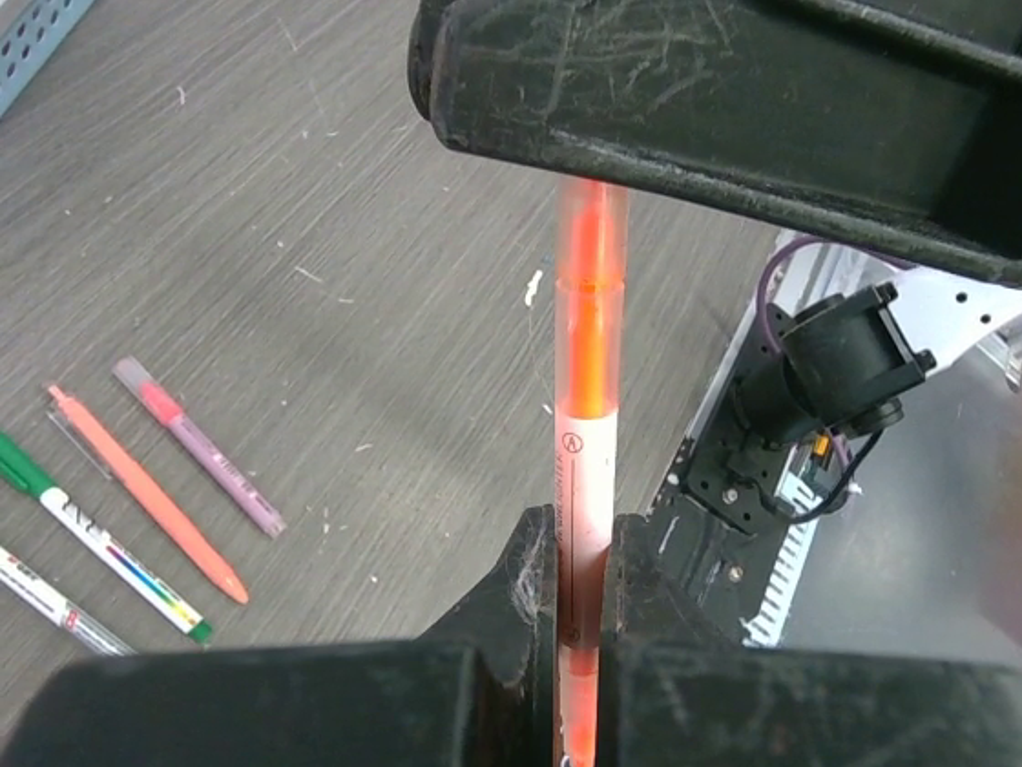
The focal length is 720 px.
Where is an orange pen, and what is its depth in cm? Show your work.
Location: (156, 503)
Edges: (50, 385), (246, 602)
Span in the image = √((246 − 50)² + (602 − 385)²) = 292 px
Real span ≈ 14.4 cm
Depth = focal length × real span / span in the image = 720 × 14.4 / 292 = 35.5 cm
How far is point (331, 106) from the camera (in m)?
0.48
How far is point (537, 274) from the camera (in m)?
0.51
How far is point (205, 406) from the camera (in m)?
0.39
